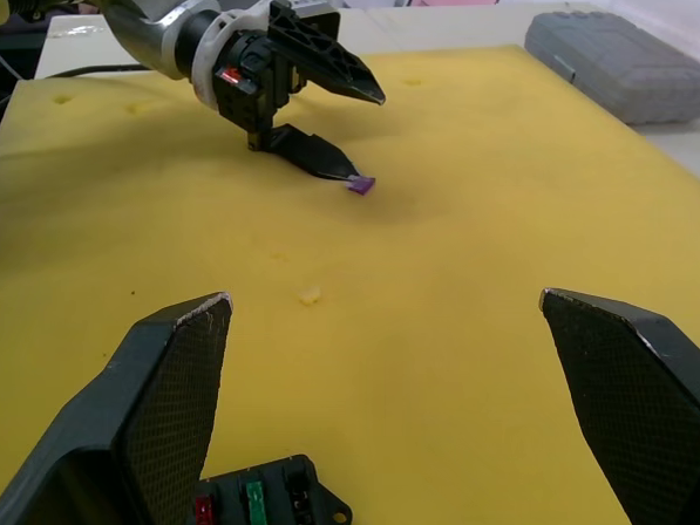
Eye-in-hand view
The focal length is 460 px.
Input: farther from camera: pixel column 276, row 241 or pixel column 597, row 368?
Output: pixel column 276, row 241
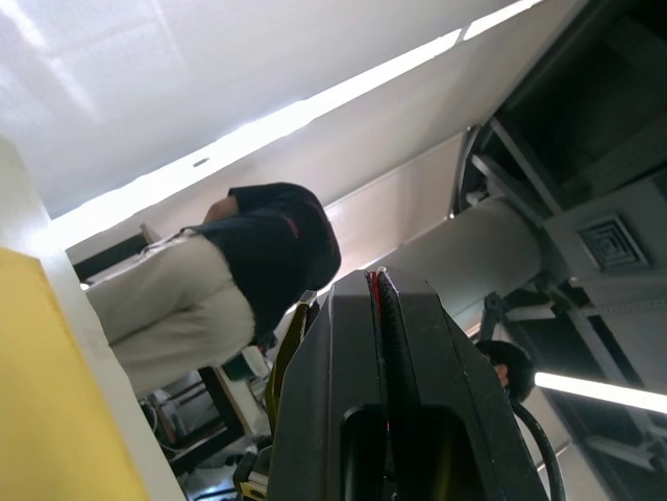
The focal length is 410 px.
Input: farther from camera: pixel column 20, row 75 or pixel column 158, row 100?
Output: pixel column 158, row 100
